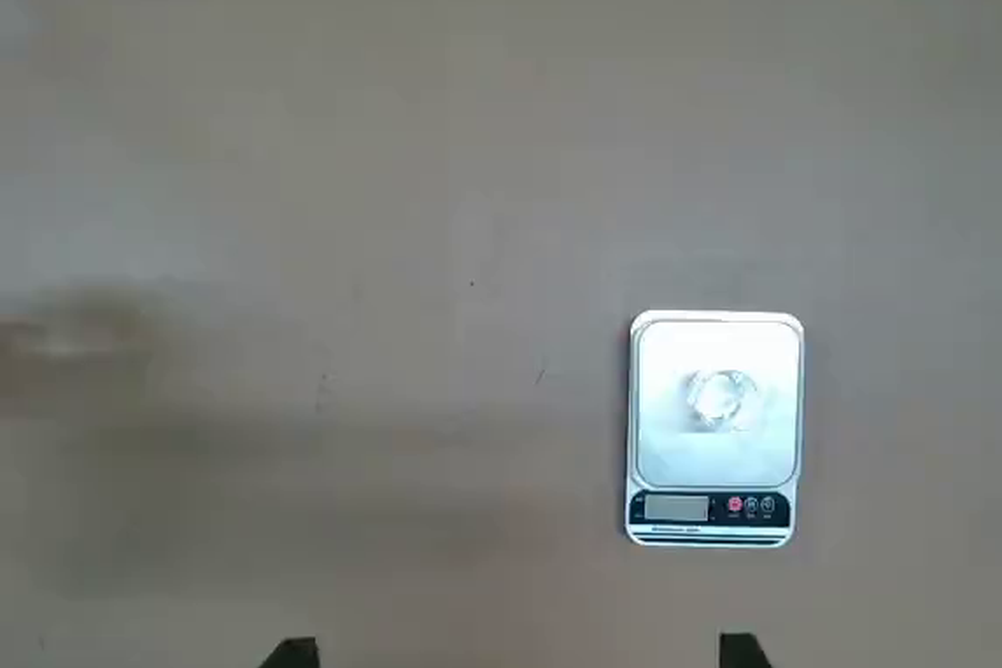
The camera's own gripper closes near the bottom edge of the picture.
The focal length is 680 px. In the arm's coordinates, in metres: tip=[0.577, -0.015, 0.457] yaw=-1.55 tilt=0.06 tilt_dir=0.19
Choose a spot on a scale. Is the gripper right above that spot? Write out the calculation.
Scale: at (713, 432)
Spot straight below the gripper: (560, 431)
Offset right in the picture ~ 0.129 m
Offset up in the picture ~ 0.001 m
Picture right, in the arm's axes = (cos(yaw), sin(yaw)) = (cos(-1.55), sin(-1.55)) = (0.021, -1.000)
Picture up, in the arm's axes = (-sin(yaw), cos(yaw)) = (1.000, 0.021)
Move = offset right * picture right + offset up * picture up = 0.129 * (0.021, -1.000) + 0.001 * (1.000, 0.021) = (0.004, -0.129) m
Goal = tip + move = (0.577, -0.015) + (0.004, -0.129) = (0.581, -0.144) m
Length of the move = sqrt(0.004**2 + (-0.129)**2) = 0.129 m
Lined up (within 0.02 m)? 0.129 >= 0.02, so no
